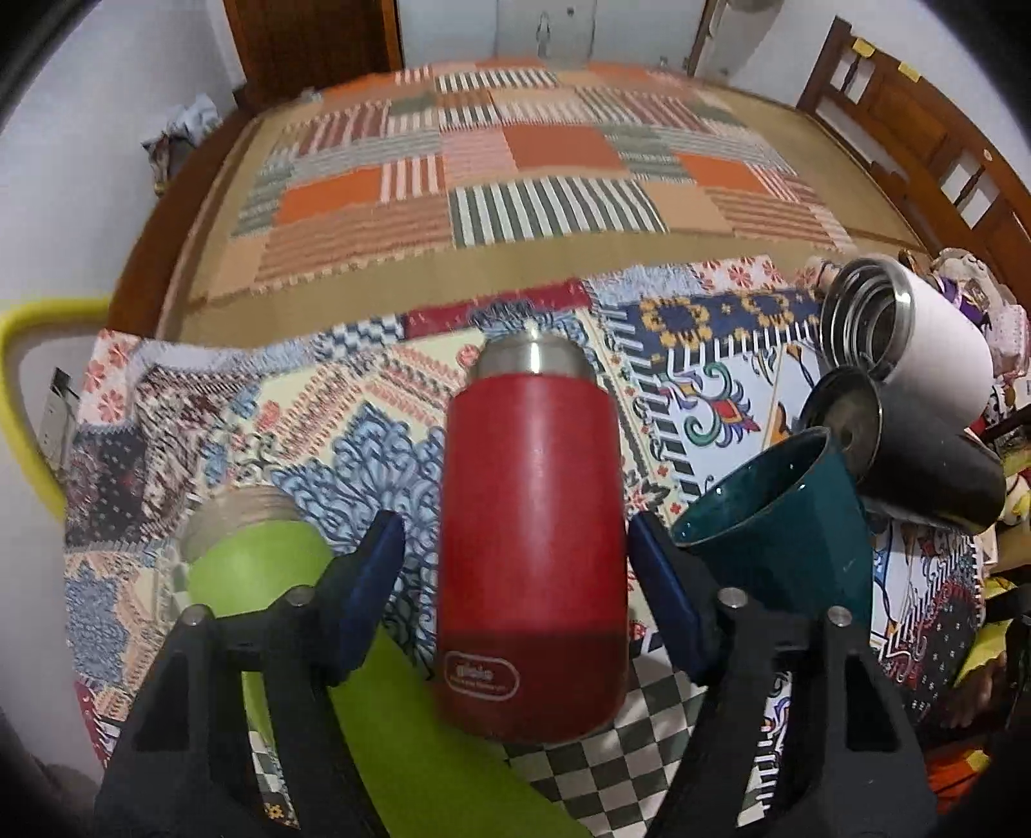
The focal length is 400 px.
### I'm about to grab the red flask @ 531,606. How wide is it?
Just about 0.050 metres.

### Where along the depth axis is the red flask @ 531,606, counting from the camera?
I'd estimate 0.086 metres.

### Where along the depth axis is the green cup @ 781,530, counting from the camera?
It's roughly 0.088 metres from the lens.

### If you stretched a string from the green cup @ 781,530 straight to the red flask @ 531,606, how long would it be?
Roughly 0.071 metres in a straight line.

